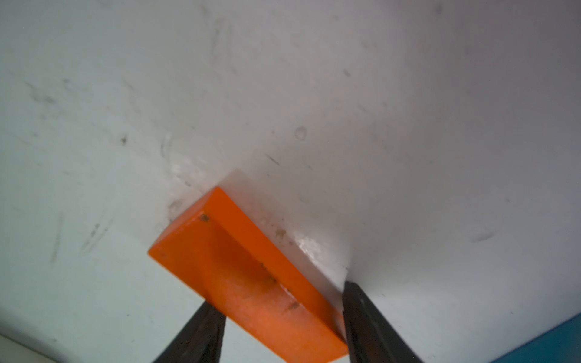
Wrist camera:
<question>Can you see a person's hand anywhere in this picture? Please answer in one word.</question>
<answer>No</answer>
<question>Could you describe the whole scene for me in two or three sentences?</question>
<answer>An orange rectangular block lies at an angle on a pale, scuffed surface, with two dark gripper fingers at the bottom of the view on either side of it. The surface has small scratches and dark specks, and a soft shadow falls across its right side. A blue area shows in the bottom right corner.</answer>
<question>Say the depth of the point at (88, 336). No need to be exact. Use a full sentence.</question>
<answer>The point at (88, 336) is at a depth of 11 cm.</answer>
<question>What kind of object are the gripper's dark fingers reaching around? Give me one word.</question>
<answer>Block</answer>
